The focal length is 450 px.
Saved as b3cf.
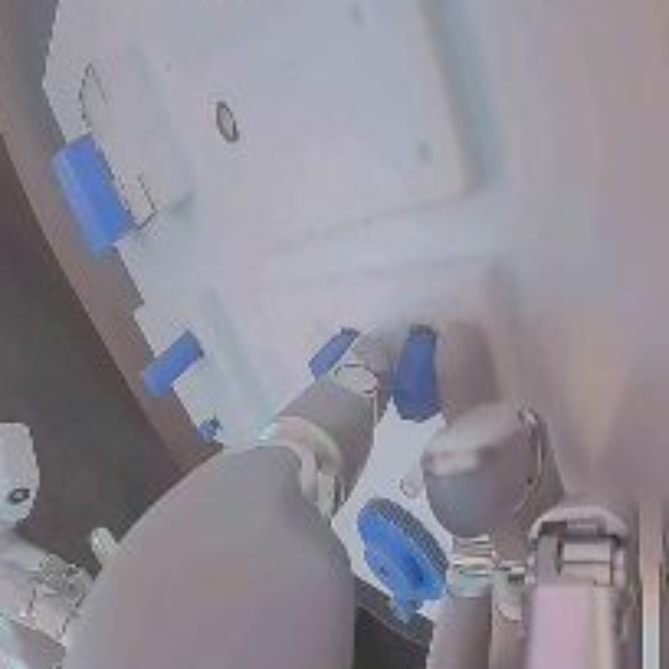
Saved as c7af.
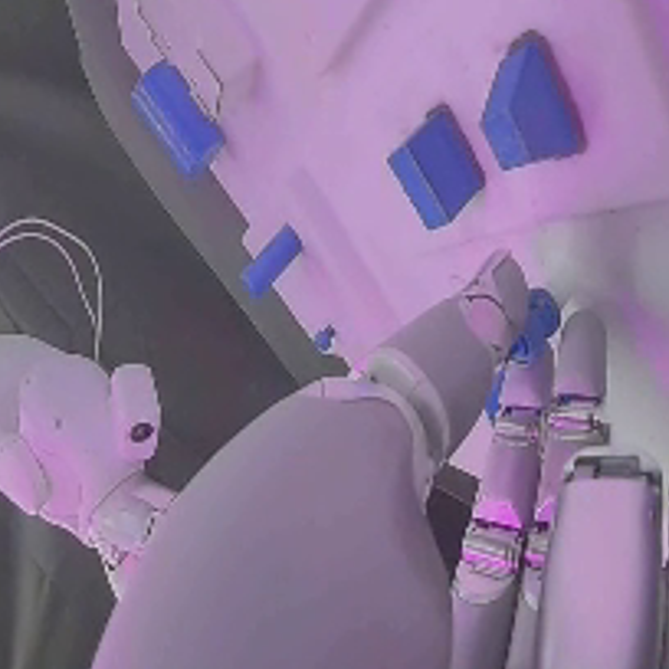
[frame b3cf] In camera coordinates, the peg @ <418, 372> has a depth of 12.6 centimeters.
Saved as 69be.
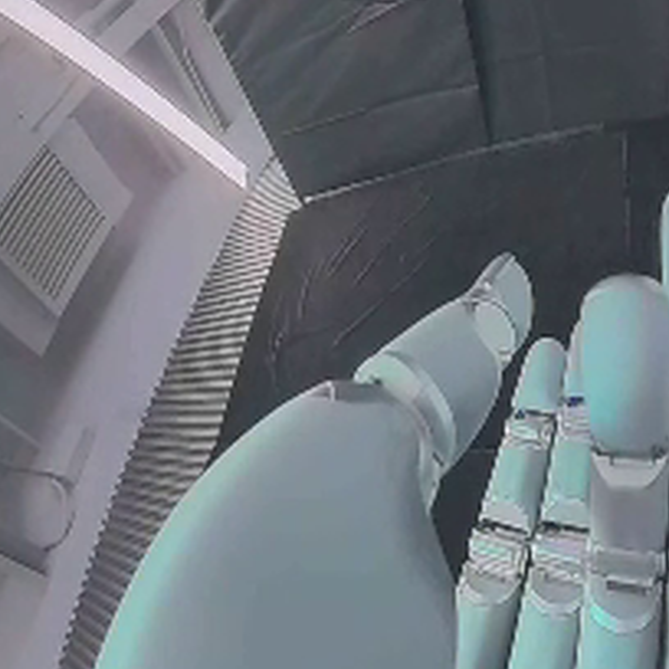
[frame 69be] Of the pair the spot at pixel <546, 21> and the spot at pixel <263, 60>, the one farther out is the spot at pixel <263, 60>.
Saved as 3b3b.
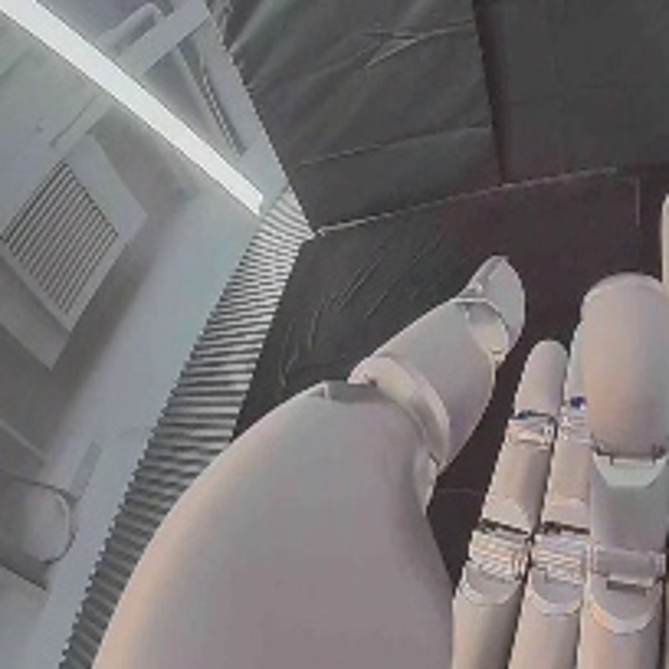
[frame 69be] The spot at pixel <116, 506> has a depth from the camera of 146.7 centimeters.
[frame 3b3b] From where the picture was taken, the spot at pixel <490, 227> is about 123.2 centimeters away.
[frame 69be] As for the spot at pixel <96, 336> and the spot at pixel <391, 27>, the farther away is the spot at pixel <96, 336>.
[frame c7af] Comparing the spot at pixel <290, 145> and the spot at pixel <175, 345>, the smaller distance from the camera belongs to the spot at pixel <290, 145>.
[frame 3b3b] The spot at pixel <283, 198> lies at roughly 214.2 centimeters from the camera.
